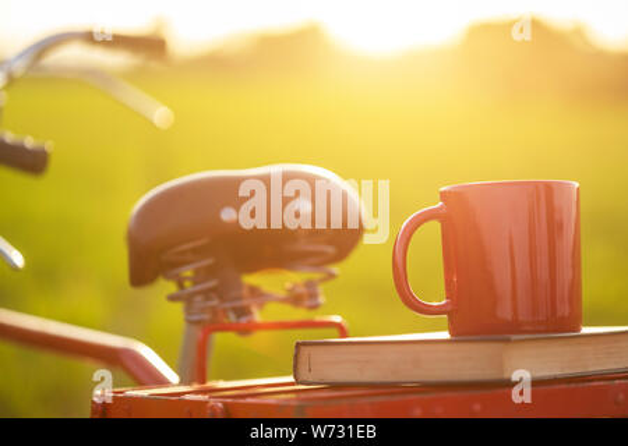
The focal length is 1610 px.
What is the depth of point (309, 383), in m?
1.184
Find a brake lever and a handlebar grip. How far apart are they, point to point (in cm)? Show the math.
Brake lever: pixel (117, 92), depth ~ 172.3 cm
Handlebar grip: pixel (134, 43), depth ~ 172.5 cm
Offset in the image plane ~ 5.5 cm
Depth offset = 172.5 - 172.3 = 0.2 cm
Straight-line distance = sqrt(offset in the image plane**2 + depth offset**2) = sqrt(5.5**2 + 0.2**2) = 5.5 cm
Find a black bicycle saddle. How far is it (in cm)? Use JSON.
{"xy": [247, 220], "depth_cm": 136.4}
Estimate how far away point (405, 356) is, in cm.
114.4
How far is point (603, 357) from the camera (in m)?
1.180
